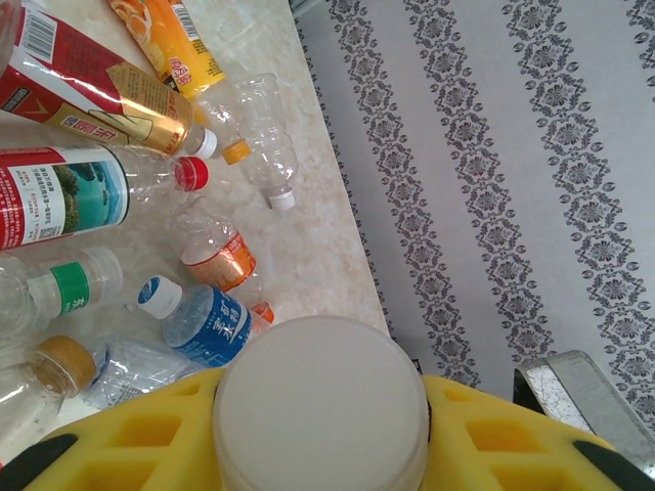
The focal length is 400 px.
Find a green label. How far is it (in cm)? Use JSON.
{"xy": [72, 278], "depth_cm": 26.1}
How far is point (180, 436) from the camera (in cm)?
6.8
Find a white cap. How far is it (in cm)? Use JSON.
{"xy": [160, 296], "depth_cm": 31.3}
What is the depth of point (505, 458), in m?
0.061
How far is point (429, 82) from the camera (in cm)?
67.4
